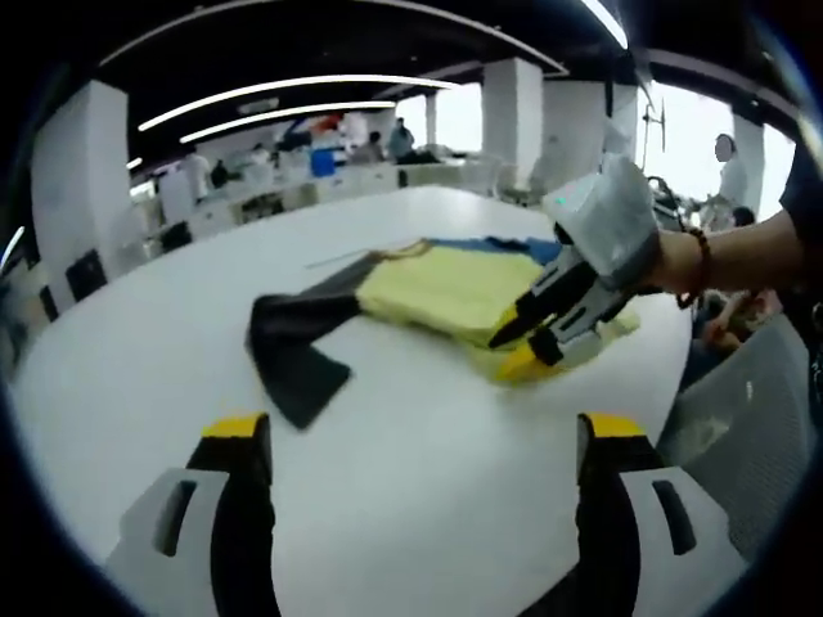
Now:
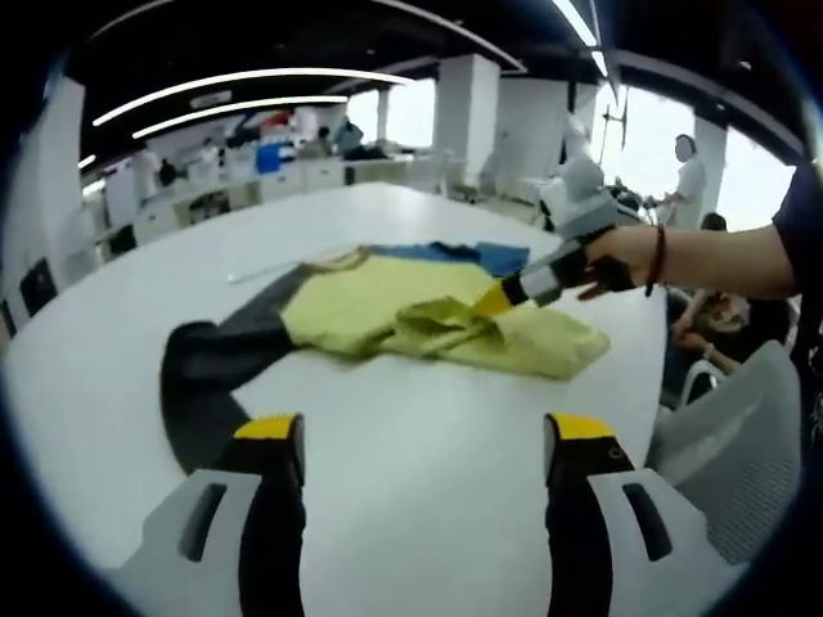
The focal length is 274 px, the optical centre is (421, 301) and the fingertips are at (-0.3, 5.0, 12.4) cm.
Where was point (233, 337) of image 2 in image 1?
[316, 306]
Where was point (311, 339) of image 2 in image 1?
[382, 314]
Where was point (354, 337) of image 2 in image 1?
[420, 313]
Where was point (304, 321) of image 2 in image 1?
[376, 298]
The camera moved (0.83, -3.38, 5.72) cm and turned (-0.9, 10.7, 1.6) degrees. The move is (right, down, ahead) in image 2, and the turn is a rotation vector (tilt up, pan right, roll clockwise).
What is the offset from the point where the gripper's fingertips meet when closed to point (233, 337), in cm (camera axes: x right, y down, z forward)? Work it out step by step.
In image 1: (316, 306)
Lens distortion: too large to triangulate
Depth by eye ≈ 24.3 cm
Right of the camera ≈ -20.4 cm
Down from the camera ≈ 3.8 cm
From the fingertips = (right, down, depth) - fingertips = (-20.4, 3.8, 24.3) - (-0.3, 5.0, 12.4) = (-20.1, -1.2, 11.9) cm
Between the fingers? no
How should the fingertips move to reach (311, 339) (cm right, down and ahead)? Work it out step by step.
In image 1: (382, 314)
Lens distortion: too large to triangulate
Depth by eye ≈ 26.4 cm
Right of the camera ≈ -11.3 cm
Down from the camera ≈ 3.9 cm
From the fingertips = (right, down, depth) - fingertips = (-11.3, 3.9, 26.4) - (-0.3, 5.0, 12.4) = (-11.0, -1.1, 14.0) cm
Between the fingers? no
